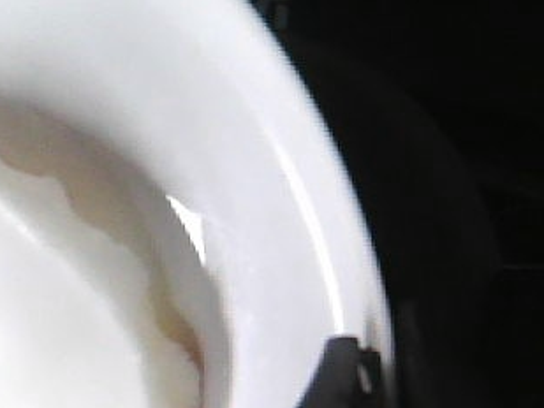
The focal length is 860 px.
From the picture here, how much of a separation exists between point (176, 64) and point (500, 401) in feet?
0.30

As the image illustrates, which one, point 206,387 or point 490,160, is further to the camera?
point 490,160

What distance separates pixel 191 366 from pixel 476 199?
2.71 inches

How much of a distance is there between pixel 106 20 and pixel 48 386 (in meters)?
0.06

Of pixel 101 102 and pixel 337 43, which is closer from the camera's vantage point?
pixel 101 102

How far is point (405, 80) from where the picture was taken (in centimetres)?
17.6

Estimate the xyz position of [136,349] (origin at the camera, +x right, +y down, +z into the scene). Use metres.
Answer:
(-0.020, 0.021, 0.133)

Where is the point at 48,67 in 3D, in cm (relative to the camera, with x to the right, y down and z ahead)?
(-3.4, -2.1, 13.9)

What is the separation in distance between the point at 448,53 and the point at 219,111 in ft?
0.21

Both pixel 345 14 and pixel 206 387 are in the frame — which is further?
pixel 345 14

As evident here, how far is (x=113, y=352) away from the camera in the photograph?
13.4 centimetres

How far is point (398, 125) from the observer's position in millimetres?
177

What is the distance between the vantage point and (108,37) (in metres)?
0.13

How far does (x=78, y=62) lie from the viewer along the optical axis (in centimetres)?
13.7

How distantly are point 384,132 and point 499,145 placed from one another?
0.078 feet

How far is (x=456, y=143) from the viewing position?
6.79 inches

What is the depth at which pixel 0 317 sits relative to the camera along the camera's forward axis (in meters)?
0.14

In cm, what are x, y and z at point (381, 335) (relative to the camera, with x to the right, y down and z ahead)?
(1.4, 1.7, 11.2)

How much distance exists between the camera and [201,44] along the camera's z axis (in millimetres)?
128

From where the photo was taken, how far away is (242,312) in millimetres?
133

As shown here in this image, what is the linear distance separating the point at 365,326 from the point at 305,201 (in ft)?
0.07
